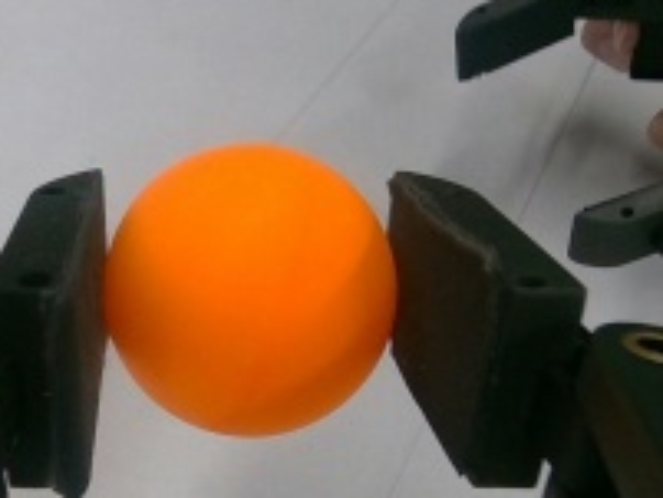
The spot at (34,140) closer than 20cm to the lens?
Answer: Nope
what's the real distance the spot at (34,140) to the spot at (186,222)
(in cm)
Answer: 17.2
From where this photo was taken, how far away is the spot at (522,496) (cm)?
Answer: 21.3
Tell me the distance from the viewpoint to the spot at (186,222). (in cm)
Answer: 9.3
